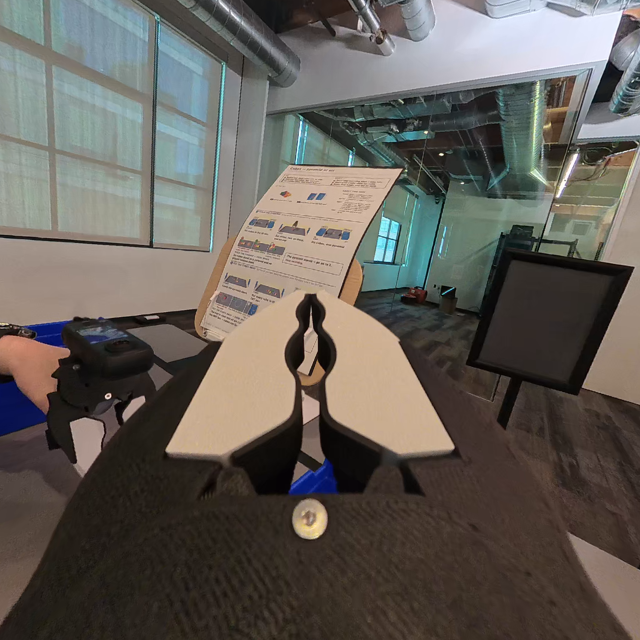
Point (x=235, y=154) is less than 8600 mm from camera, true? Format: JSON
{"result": true}
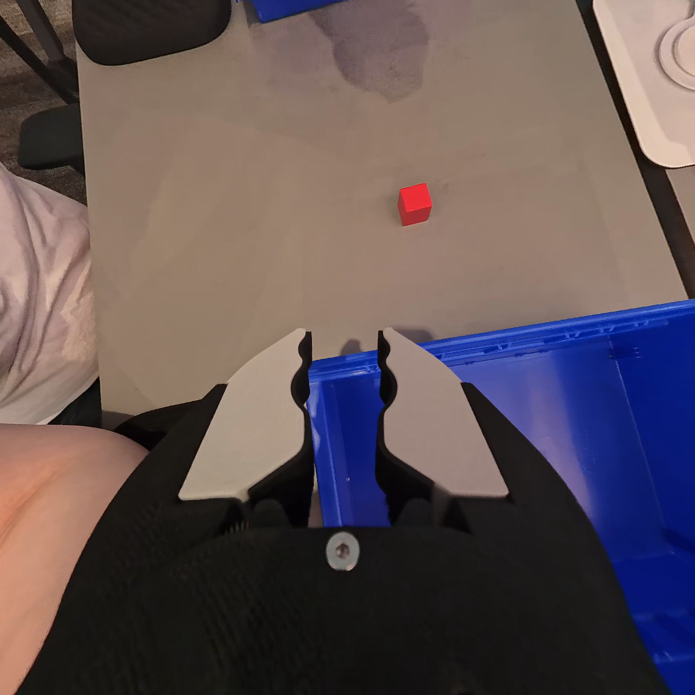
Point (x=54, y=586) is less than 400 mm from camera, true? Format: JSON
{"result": true}
